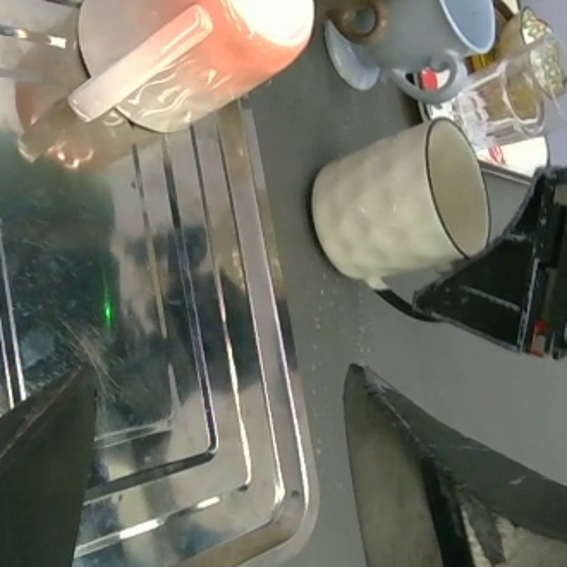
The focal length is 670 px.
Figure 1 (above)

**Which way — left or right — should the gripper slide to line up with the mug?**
Right.

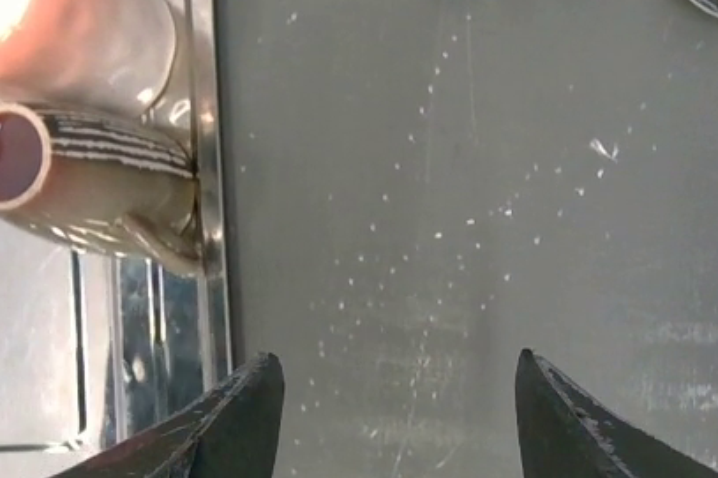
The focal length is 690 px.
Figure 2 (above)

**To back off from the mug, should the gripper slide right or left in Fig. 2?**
Right.

